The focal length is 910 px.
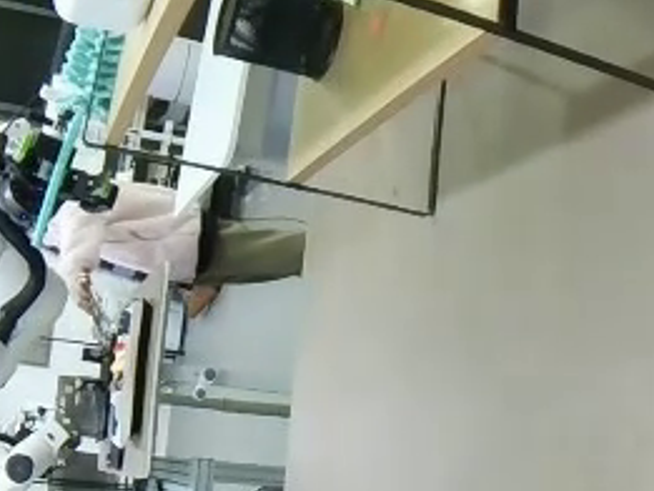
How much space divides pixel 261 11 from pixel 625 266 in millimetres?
405

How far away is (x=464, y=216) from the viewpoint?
0.87m

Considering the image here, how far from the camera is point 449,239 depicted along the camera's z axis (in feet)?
2.93

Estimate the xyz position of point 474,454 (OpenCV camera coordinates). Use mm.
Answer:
(128, 185, 773)

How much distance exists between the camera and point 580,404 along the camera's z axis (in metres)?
0.64

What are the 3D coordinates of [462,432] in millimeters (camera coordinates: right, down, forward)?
(121, 169, 799)

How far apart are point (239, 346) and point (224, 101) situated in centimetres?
177.7

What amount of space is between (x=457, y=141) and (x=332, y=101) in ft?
0.57

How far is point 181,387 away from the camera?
2.88 meters

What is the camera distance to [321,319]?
1.21 m

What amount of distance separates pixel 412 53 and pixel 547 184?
182 millimetres

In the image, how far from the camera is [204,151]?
2.27 m

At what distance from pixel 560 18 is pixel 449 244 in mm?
253

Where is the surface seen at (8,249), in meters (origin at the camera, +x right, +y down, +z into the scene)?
(-0.384, 0.000, 1.043)

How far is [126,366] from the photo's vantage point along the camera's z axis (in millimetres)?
2574

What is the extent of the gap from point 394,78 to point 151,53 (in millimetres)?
178

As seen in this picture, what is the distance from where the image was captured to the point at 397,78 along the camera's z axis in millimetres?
653

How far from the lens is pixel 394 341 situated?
3.194 feet
